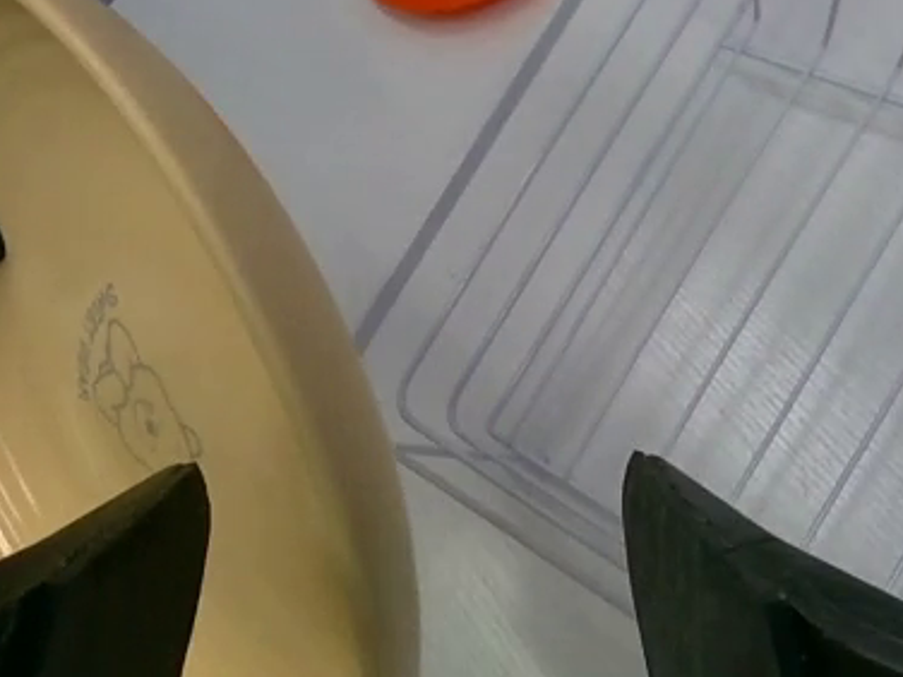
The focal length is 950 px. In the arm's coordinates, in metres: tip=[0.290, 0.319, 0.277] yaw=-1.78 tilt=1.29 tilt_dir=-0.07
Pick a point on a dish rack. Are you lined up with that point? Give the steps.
Dish rack: at (798, 224)
Going straight down, the gripper lands at: (415, 475)
Gap right in the image ≈ 0.048 m
Gap up in the image ≈ 0.152 m
Image right, in the arm's axes = (cos(yaw), sin(yaw)) = (cos(-1.78), sin(-1.78)) = (-0.208, -0.978)
Image up, in the arm's axes = (-sin(yaw), cos(yaw)) = (0.978, -0.208)
Move = gap right × image right + gap up × image up = 0.048 × (-0.208, -0.978) + 0.152 × (0.978, -0.208) = (0.139, -0.079) m
Target = tip + move = (0.290, 0.319) + (0.139, -0.079) = (0.429, 0.240) m
Distance to move = √(0.139² + (-0.079)²) = 0.160 m
Lined up (within 0.02 m)? 0.160 ≥ 0.02, so no
